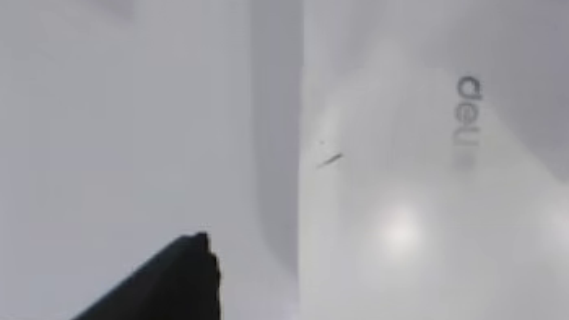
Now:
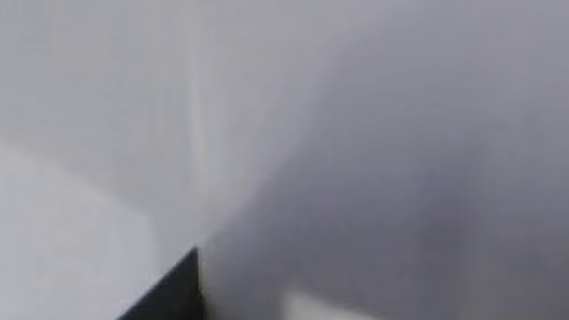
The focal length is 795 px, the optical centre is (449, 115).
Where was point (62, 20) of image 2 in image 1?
out of view
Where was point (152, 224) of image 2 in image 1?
[213, 17]
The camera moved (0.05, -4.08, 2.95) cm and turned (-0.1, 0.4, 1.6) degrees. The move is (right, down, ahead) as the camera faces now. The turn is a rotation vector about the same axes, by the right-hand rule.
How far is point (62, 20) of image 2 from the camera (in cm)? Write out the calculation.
Match in image 1: out of view, so can't triangulate
Depth by eye ≈ 13.7 cm
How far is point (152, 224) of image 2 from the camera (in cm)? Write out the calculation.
Match in image 1: (213, 17)
Lens distortion: small
Corrected for the turn = (213, 17) rotated by (0.1, -0.4, -1.6) degrees = (204, 22)
Shift in y = 22 - 224 = -202 px
Pixels from centre = 22 - 115 = -93 px
Depth = (focal length · move down - pixels from centre · move ahead) / shift = (795 · (-4.08) - (-93) · 2.95) / (-202) = (-3243.6 - (-274.35)) / (-202) = -2969.25 / (-202) = 14.7 cm
